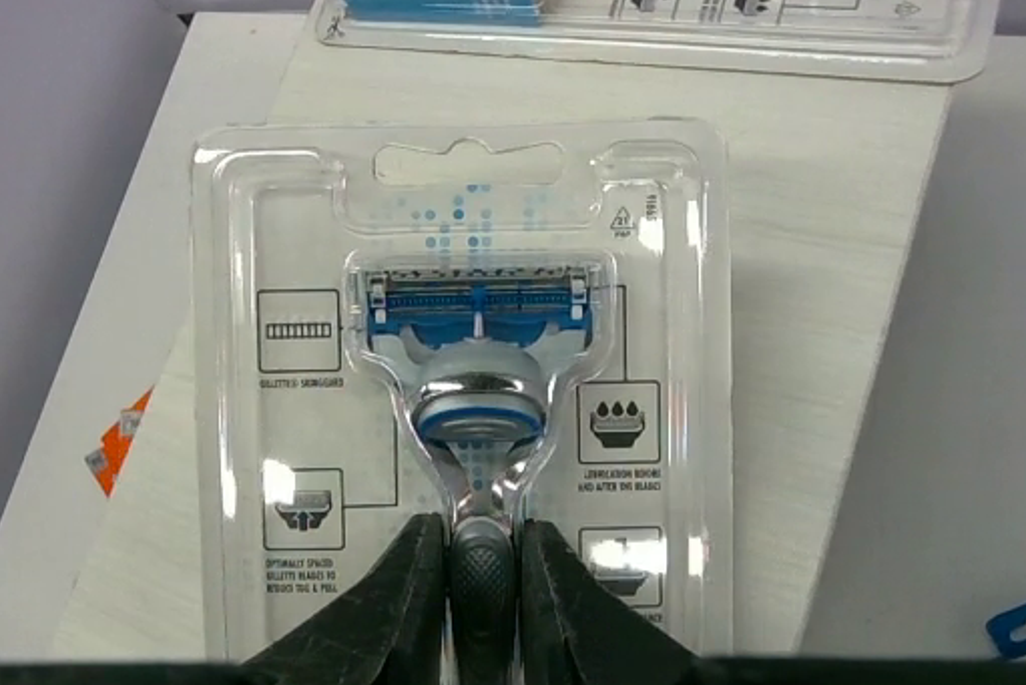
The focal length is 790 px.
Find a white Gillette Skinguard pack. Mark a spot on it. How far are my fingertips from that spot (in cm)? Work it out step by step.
Where the fingertips would meet: pixel (470, 523), depth: about 14.9 cm
White Gillette Skinguard pack: pixel (898, 13), depth: about 19.4 cm
Forward = object depth - fingertip depth = 19.4 - 14.9 = 4.5 cm
Right of the fingertips: about 10.5 cm
Down from the fingertips: about -12.0 cm
Total distance = sqrt(forward^2 + right^2 + down^2) = sqrt(4.5^2 + 10.5^2 + (-12.0)^2) = 16.6 cm
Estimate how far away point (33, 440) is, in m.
0.726
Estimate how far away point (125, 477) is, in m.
0.239
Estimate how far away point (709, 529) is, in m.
0.164
